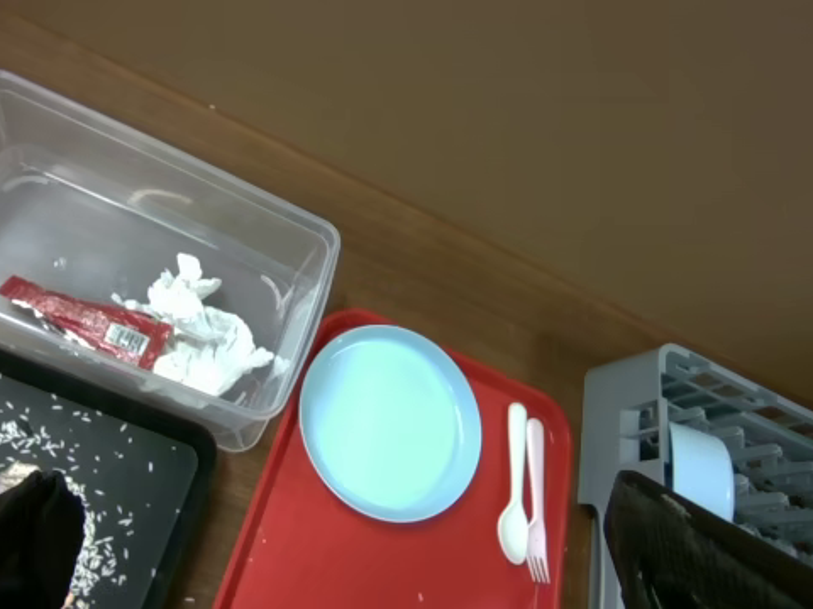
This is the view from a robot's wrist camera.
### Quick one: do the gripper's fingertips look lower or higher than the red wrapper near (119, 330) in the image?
Lower.

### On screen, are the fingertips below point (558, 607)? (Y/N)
N.

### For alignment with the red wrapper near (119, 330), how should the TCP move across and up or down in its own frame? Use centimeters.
Left by 18.2 cm / down by 14.1 cm.

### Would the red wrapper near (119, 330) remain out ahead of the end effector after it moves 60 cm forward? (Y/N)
N.

